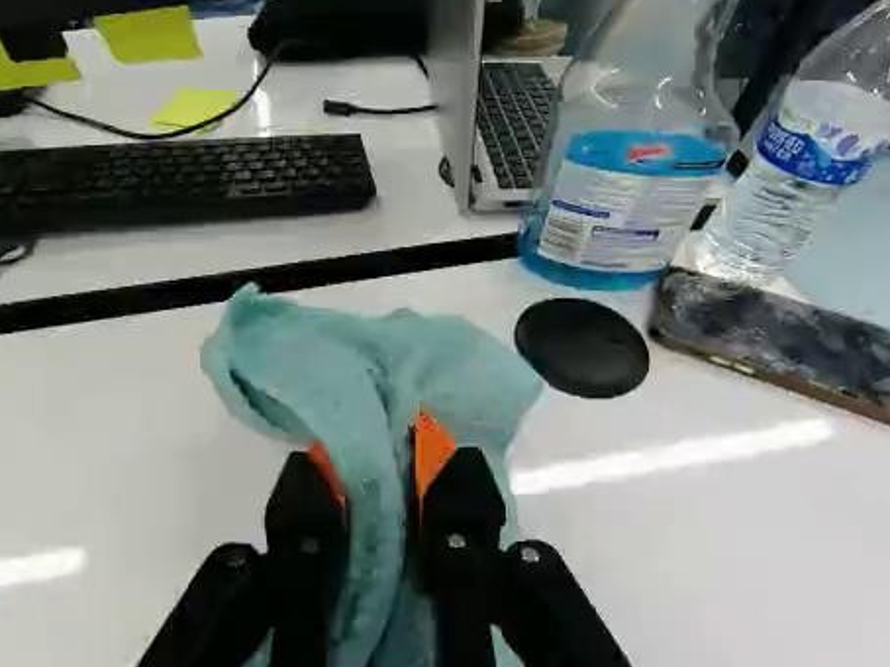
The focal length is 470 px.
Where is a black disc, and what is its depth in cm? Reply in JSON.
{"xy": [585, 348], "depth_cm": 32.3}
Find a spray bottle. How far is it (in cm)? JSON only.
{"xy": [642, 140], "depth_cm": 27.0}
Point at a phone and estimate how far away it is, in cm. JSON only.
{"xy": [834, 358], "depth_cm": 30.4}
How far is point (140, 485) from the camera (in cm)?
26.7
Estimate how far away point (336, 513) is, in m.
0.130
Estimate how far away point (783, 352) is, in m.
0.308
